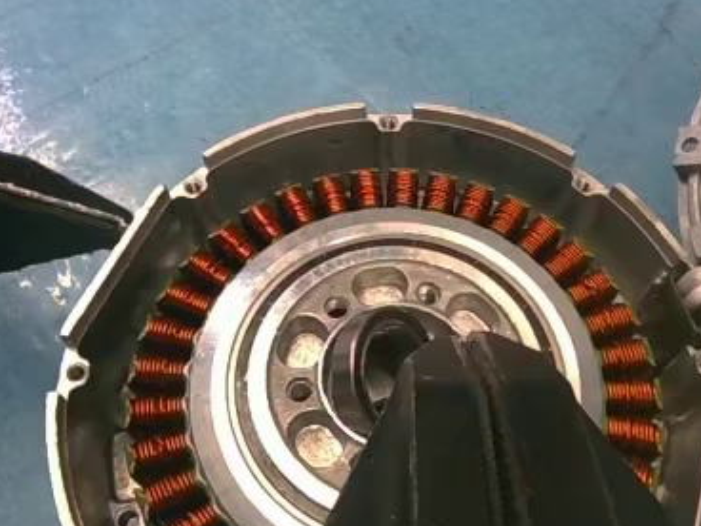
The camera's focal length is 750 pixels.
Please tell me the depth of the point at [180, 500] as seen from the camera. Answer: approx. 11.4 cm
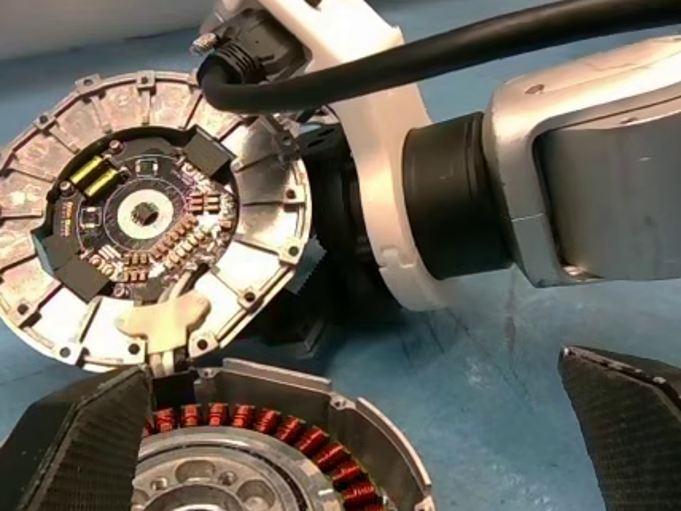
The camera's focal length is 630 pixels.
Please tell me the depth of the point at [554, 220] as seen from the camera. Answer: approx. 16.4 cm
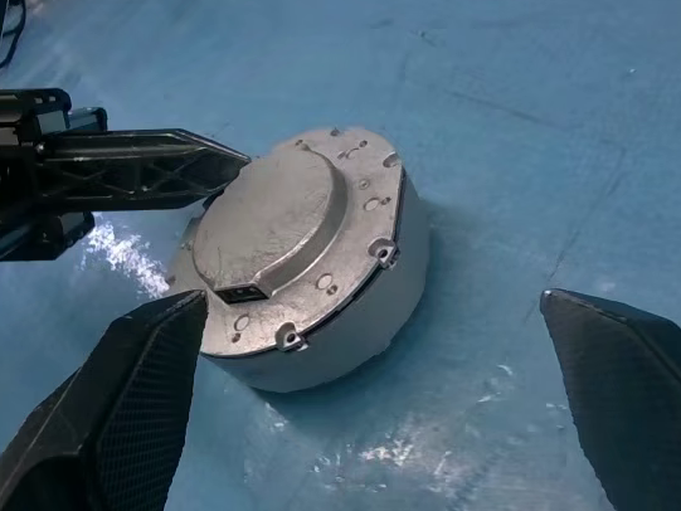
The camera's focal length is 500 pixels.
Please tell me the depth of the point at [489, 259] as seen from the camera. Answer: approx. 17.6 cm
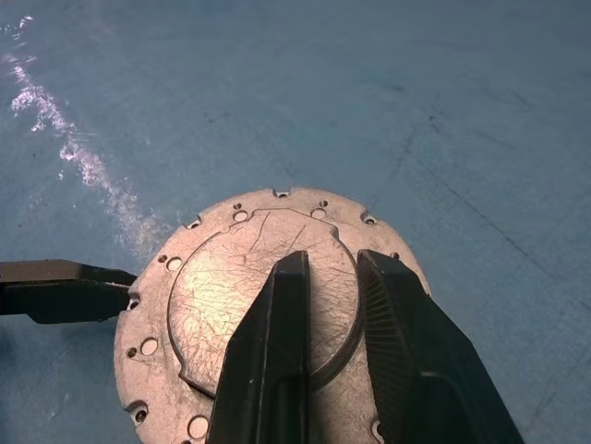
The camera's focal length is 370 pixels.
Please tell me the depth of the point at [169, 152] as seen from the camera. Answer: approx. 22.8 cm
